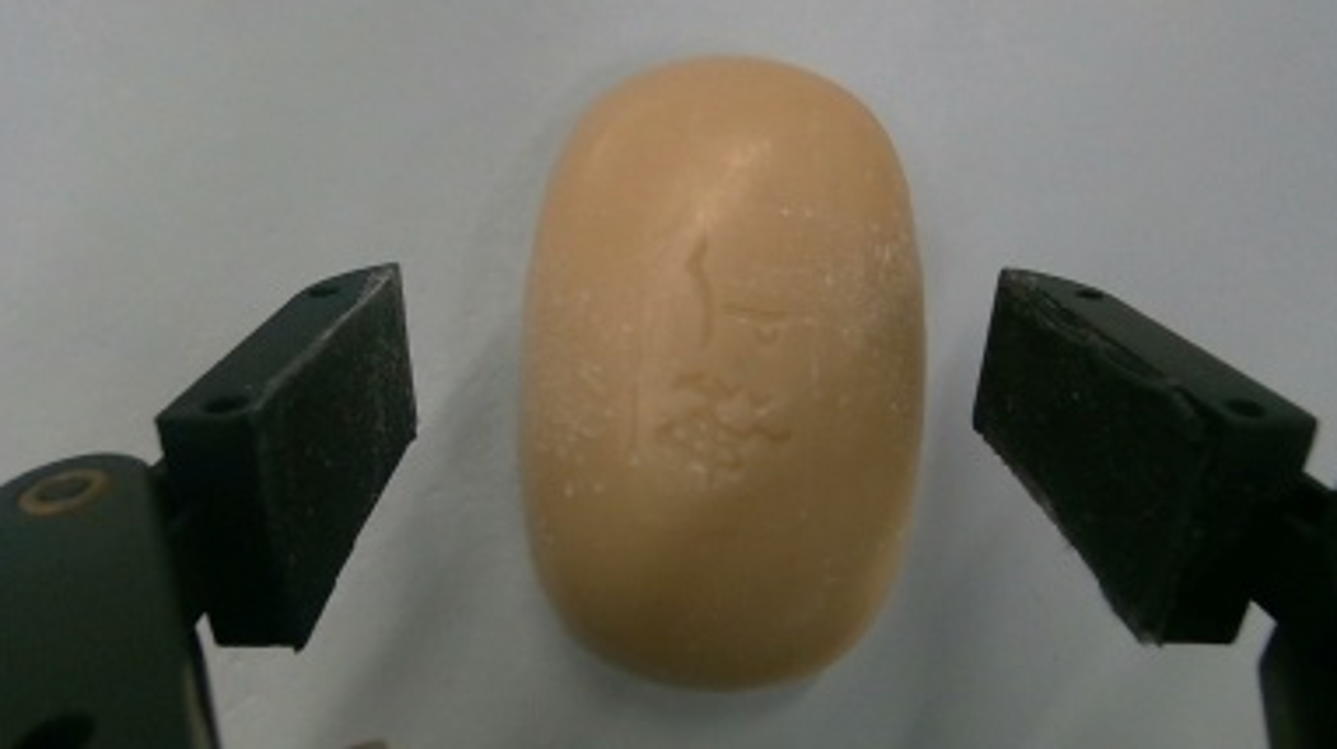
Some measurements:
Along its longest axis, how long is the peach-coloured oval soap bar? ~0.089m
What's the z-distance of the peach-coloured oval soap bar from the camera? ~0.101m
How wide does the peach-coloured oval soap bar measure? ~0.055m
